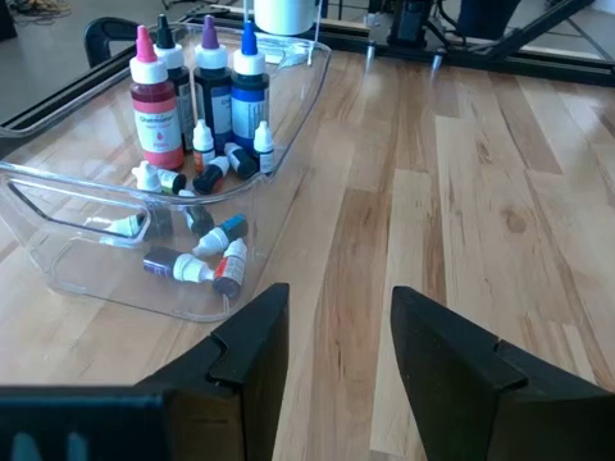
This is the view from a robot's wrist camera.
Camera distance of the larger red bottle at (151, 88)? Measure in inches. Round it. Around 13 in.
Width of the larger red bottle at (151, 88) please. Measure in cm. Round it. About 3 cm across.
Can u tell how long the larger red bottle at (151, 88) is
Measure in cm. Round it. 12 cm or so.
